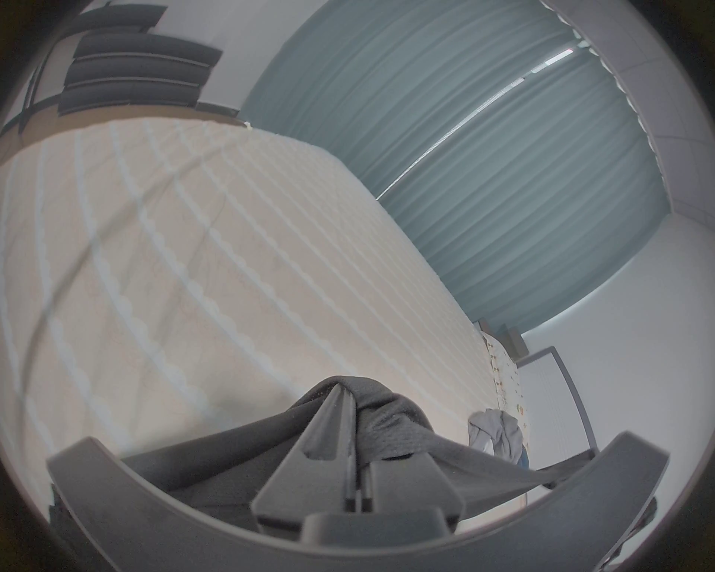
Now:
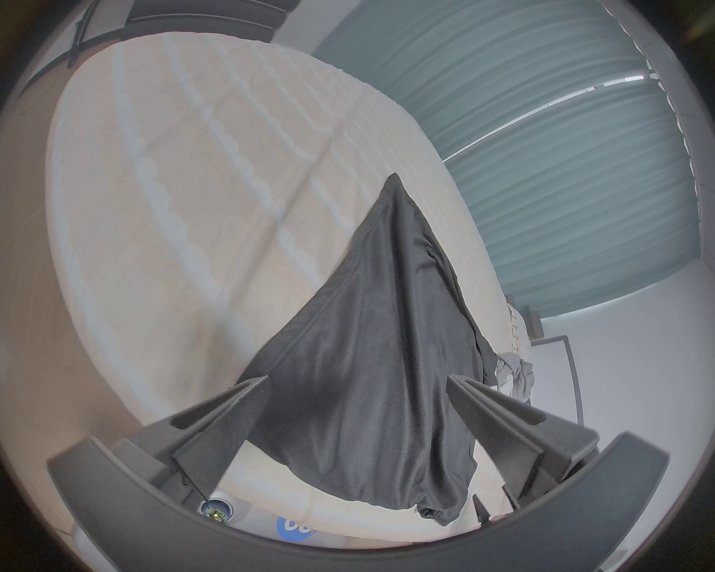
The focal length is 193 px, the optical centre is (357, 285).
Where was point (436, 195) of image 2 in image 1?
[338, 244]
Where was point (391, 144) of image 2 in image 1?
[249, 194]
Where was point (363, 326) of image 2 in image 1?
out of view
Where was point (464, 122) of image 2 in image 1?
[396, 148]
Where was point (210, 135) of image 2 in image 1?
out of view
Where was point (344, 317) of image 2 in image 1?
out of view
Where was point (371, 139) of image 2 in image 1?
[194, 202]
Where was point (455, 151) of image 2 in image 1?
[393, 181]
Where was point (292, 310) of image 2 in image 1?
out of view
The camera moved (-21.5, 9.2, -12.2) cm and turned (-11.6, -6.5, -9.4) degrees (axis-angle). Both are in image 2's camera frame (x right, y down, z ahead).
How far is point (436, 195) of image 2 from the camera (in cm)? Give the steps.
Match in image 1: (338, 244)
Lens distortion: too large to triangulate
Estimated depth ≈ 53.8 cm
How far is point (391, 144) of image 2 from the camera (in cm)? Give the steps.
Match in image 1: (249, 194)
Lens distortion: too large to triangulate
Estimated depth ≈ 40.7 cm
